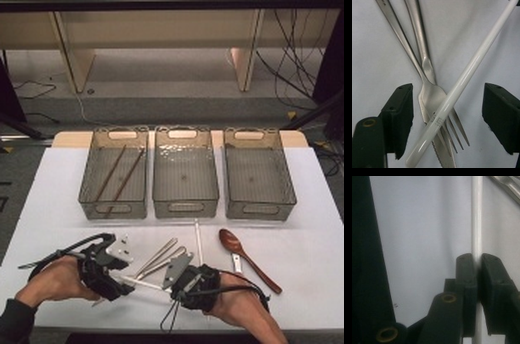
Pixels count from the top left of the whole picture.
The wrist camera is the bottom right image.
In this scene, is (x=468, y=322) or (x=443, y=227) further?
(x=443, y=227)

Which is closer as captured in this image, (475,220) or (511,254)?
(475,220)

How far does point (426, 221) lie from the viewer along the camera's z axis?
0.149m

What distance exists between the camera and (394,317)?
5.49 inches

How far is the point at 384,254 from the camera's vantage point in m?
0.146

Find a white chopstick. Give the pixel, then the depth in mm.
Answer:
(476, 208), 91 mm

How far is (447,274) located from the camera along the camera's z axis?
5.60 inches

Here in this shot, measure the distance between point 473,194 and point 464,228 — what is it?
56 millimetres

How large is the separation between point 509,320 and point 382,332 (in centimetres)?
4.3

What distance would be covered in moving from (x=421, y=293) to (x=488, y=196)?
0.096m

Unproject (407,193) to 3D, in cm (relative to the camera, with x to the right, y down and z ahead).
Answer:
(-2.3, -5.4, 15.3)

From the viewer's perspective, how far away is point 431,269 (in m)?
0.143

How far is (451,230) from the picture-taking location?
0.148m

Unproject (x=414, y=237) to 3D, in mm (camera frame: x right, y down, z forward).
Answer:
(-16, -18, 147)

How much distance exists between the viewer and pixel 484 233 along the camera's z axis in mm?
147

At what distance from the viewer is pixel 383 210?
0.151 meters

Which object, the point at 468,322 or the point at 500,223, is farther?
the point at 500,223
